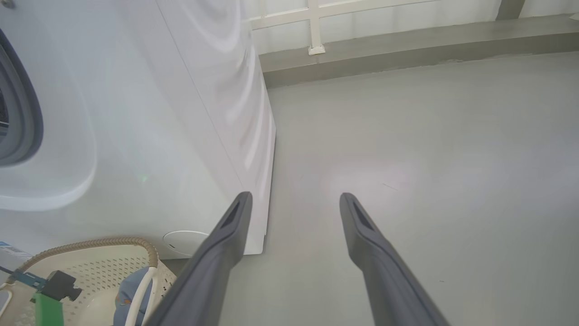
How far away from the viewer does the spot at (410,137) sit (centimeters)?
63.0
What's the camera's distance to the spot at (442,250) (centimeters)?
40.4
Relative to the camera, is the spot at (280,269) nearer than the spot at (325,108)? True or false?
true
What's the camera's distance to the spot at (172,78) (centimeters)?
19.7
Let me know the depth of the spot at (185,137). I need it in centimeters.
22.6
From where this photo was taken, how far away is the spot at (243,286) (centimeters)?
42.3
